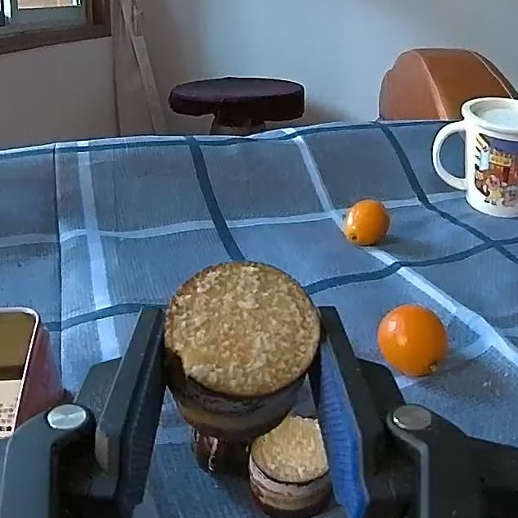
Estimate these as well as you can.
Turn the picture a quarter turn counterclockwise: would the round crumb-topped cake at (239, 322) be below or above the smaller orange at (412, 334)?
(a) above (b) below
b
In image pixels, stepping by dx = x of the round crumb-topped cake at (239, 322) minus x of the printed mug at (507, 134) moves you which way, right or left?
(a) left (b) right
a
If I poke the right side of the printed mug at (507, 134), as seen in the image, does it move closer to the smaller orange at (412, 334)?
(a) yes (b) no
a
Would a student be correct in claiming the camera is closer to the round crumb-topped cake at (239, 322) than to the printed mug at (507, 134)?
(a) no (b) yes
b
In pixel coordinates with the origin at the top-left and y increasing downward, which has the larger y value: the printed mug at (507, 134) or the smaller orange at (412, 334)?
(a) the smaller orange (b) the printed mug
a
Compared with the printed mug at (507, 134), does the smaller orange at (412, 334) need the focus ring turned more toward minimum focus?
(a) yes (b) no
a
